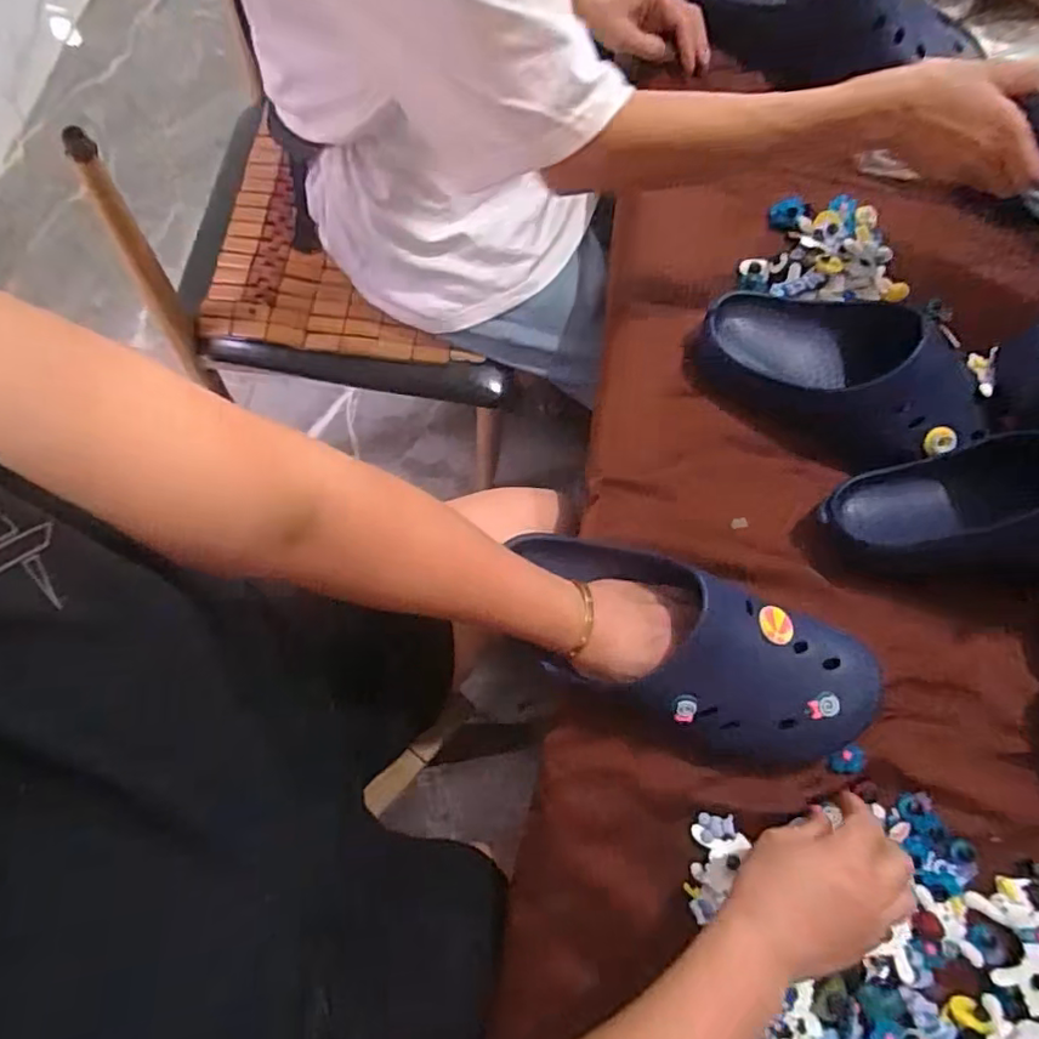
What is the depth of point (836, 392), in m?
0.53
